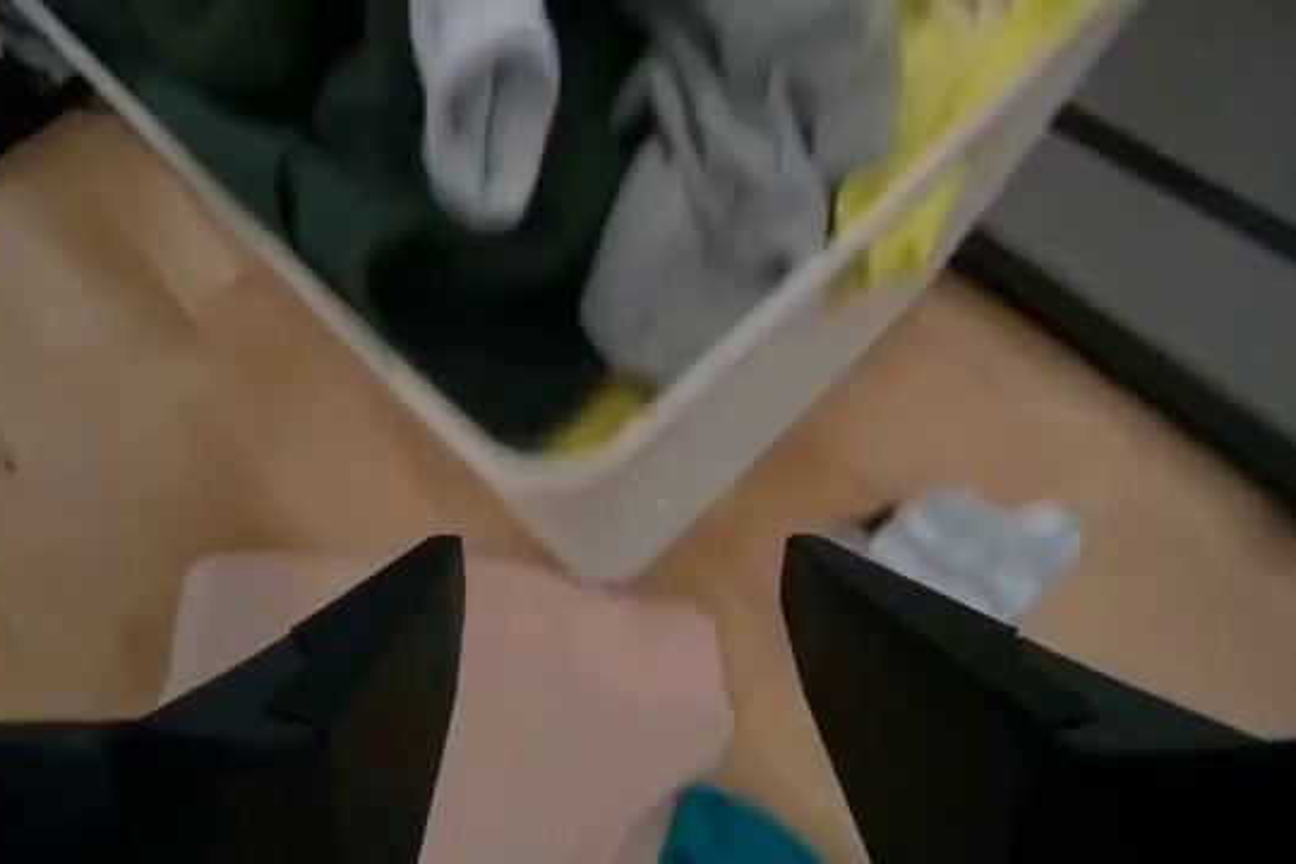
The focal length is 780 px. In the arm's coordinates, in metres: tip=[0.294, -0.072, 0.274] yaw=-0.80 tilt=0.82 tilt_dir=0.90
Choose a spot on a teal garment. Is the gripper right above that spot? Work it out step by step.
Teal garment: at (726, 831)
Spot straight below the gripper: (654, 740)
Error right in the image ~ 0.029 m
Error up in the image ~ -0.038 m
Image right, in the arm's axes = (cos(yaw), sin(yaw)) = (cos(-0.80), sin(-0.80)) = (0.697, -0.717)
Image up, in the arm's axes = (-sin(yaw), cos(yaw)) = (0.717, 0.697)
Move = error right * image right + error up * image up = 0.029 * (0.697, -0.717) + (-0.038) * (0.717, 0.697) = (-0.007, -0.047) m
Goal = tip + move = (0.294, -0.072) + (-0.007, -0.047) = (0.287, -0.119) m
Length of the move = sqrt((-0.007)**2 + (-0.047)**2) = 0.048 m
Lined up (within 0.02 m)? 0.048 >= 0.02, so no
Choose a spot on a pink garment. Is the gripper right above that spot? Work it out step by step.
Pink garment: at (594, 721)
Spot straight below the gripper: (654, 740)
Error right in the image ~ -0.028 m
Error up in the image ~ 0.009 m
Image right, in the arm's axes = (cos(yaw), sin(yaw)) = (cos(-0.80), sin(-0.80)) = (0.697, -0.717)
Image up, in the arm's axes = (-sin(yaw), cos(yaw)) = (0.717, 0.697)
Move = error right * image right + error up * image up = -0.028 * (0.697, -0.717) + 0.009 * (0.717, 0.697) = (-0.013, 0.026) m
Goal = tip + move = (0.294, -0.072) + (-0.013, 0.026) = (0.281, -0.046) m
Length of the move = sqrt((-0.013)**2 + 0.026**2) = 0.029 m
Lined up (within 0.02 m)? 0.029 >= 0.02, so no
